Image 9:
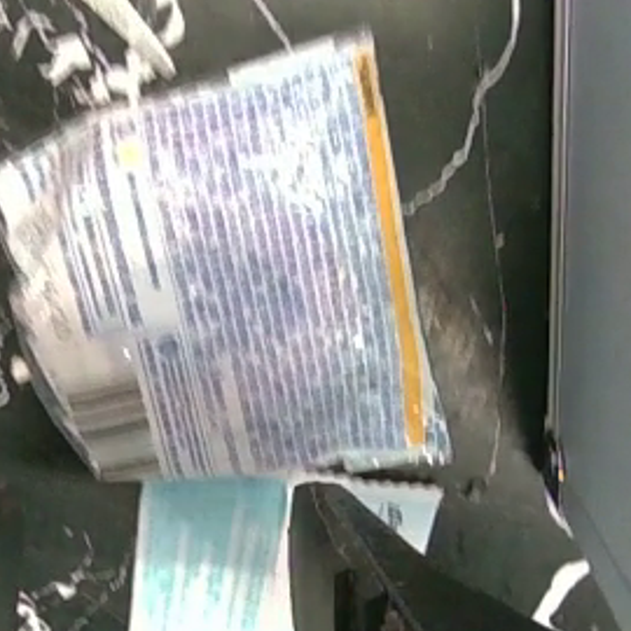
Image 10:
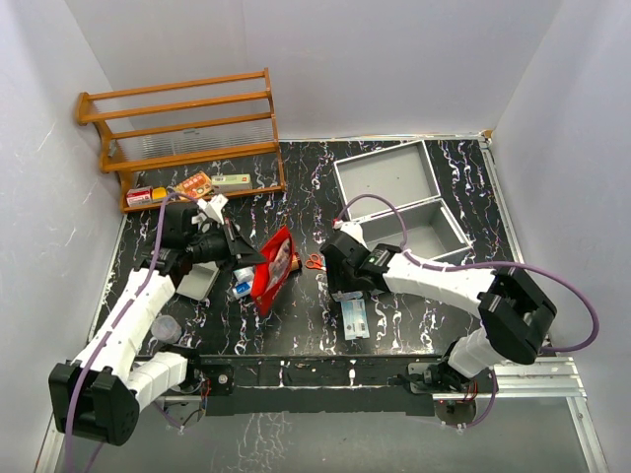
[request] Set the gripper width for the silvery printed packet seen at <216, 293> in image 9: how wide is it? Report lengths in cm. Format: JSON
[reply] {"result_cm": 7}
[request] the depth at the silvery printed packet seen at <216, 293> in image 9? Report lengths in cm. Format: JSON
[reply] {"result_cm": 16}
